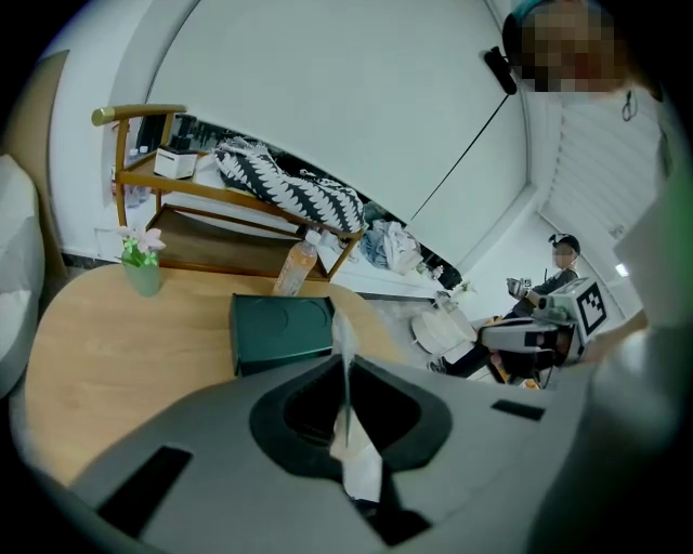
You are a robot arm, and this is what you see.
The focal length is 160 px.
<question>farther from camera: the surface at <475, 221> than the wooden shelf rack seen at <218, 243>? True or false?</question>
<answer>True.</answer>
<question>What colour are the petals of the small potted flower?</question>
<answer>The petals are pale pink.</answer>
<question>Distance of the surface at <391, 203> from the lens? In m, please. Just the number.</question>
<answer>1.08</answer>
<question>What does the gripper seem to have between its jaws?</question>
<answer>It seems to have a thin, whitish piece of something between its jaws, but it's not clear what it is.</answer>
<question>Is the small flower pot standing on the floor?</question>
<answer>No, the small flower pot is standing on the table.</answer>
